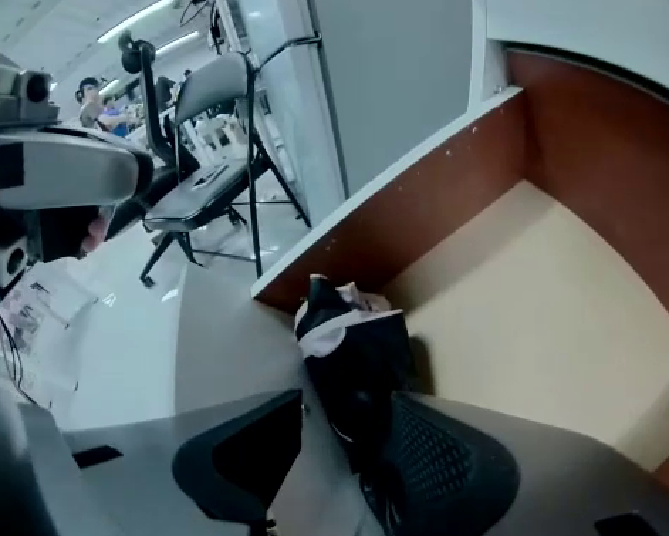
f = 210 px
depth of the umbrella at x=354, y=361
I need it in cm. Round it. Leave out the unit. 14
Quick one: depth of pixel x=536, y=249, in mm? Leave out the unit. 144
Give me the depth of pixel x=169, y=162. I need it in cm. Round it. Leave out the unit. 80
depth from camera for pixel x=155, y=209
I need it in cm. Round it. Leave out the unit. 63
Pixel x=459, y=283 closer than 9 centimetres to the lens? no
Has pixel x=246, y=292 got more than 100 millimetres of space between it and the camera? yes
